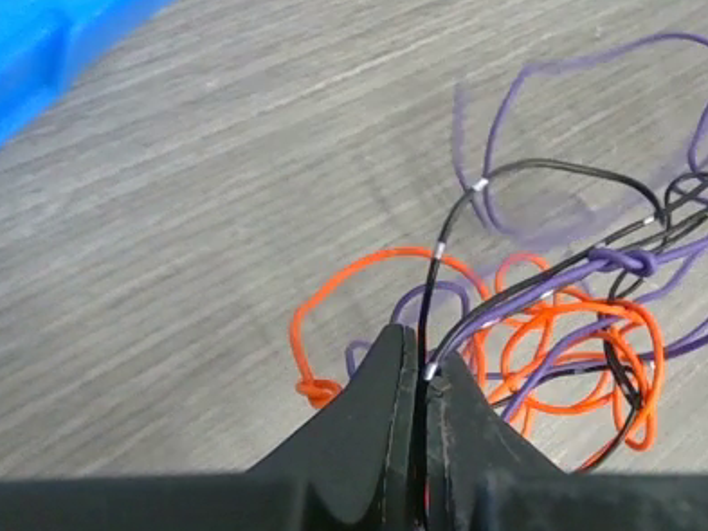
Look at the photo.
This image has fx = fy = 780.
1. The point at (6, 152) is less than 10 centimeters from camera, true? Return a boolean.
false
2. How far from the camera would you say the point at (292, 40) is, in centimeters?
25.0 centimeters
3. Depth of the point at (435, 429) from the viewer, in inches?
3.8 inches
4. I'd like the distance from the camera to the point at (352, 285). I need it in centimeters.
24.2 centimeters
